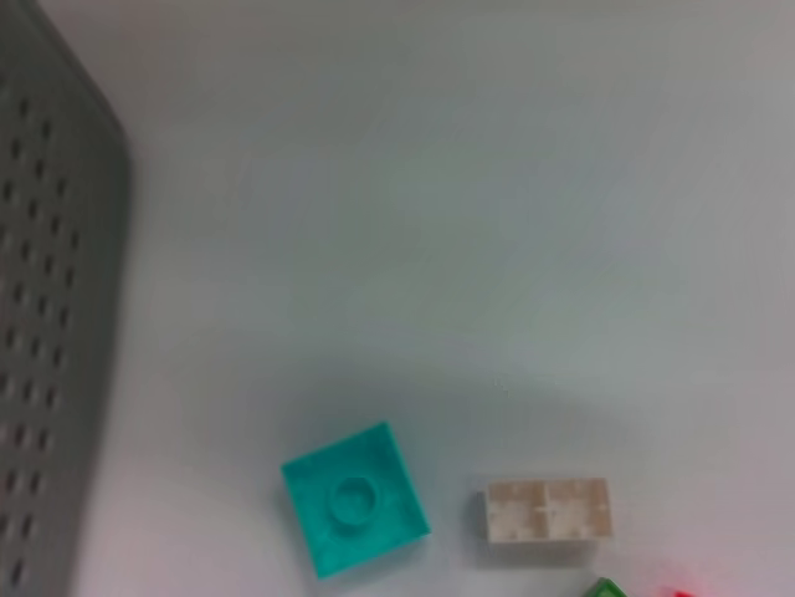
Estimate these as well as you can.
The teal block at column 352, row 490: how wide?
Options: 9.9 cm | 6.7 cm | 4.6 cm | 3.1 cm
3.1 cm

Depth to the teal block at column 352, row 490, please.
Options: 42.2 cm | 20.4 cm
20.4 cm

